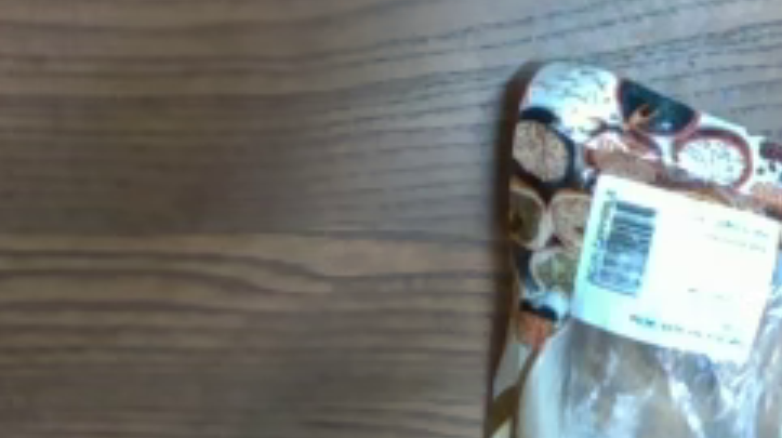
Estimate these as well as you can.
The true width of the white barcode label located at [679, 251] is 4.8 cm.
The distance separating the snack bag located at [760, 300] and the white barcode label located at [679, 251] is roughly 2.4 cm.
